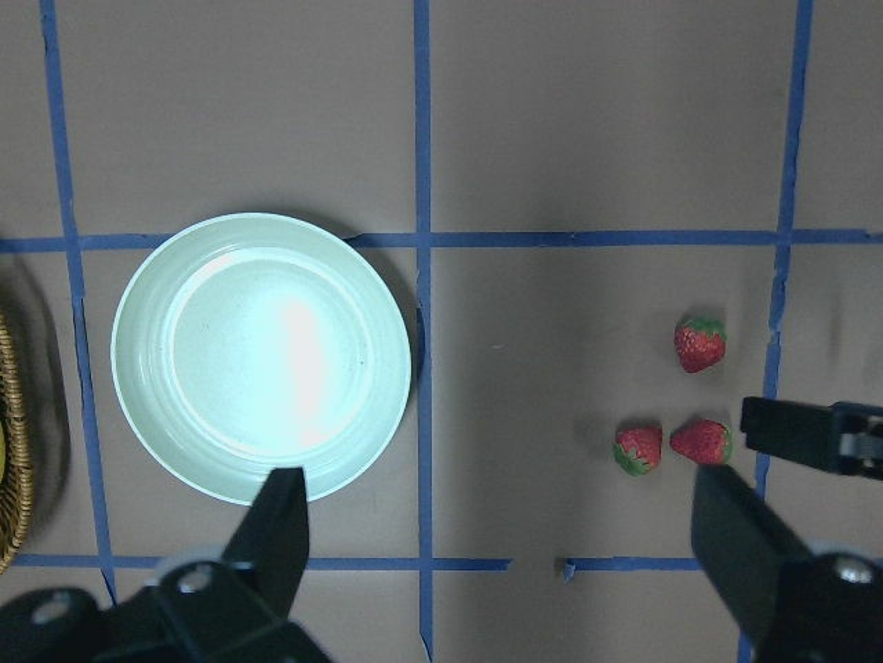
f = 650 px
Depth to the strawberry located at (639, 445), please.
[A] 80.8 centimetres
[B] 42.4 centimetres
B
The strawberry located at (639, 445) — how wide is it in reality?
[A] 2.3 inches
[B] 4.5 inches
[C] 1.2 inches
C
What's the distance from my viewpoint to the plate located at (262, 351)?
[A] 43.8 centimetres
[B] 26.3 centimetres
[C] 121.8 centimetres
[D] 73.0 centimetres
A
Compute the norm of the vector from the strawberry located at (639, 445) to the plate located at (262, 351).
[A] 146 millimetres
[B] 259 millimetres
B
